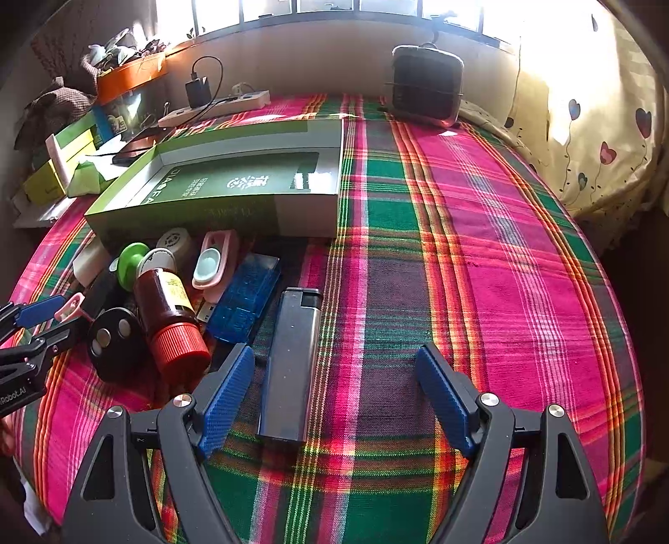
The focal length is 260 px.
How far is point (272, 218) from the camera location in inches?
6.18

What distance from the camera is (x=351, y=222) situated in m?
0.18

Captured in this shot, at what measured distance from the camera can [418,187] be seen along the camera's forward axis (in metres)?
0.21

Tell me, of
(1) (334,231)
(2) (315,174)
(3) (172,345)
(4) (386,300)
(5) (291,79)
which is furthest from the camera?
(5) (291,79)

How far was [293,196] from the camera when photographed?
0.472 ft

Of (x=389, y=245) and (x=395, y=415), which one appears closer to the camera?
(x=395, y=415)

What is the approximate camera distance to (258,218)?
15.7 centimetres

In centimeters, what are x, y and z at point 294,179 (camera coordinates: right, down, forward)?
(-3.4, -9.0, 21.4)

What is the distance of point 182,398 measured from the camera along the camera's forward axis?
0.222 ft

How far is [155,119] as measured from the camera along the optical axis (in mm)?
486

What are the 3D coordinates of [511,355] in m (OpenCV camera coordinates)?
(0.101, 0.042, 0.115)

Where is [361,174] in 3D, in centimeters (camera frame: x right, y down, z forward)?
(2.6, -9.8, 22.4)

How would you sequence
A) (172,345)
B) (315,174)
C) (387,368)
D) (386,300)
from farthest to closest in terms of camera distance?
(315,174)
(386,300)
(387,368)
(172,345)

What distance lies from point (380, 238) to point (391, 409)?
0.11 metres

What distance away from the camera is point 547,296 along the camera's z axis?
0.14 metres

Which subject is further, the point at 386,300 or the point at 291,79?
the point at 291,79

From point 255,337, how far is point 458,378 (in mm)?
97

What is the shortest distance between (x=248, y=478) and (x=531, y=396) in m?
0.15

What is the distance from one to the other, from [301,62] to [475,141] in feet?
1.40

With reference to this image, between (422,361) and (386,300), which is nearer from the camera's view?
(422,361)

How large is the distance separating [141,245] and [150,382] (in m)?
0.09

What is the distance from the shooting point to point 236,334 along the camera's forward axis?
0.388ft

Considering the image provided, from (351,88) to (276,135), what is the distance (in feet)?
1.23
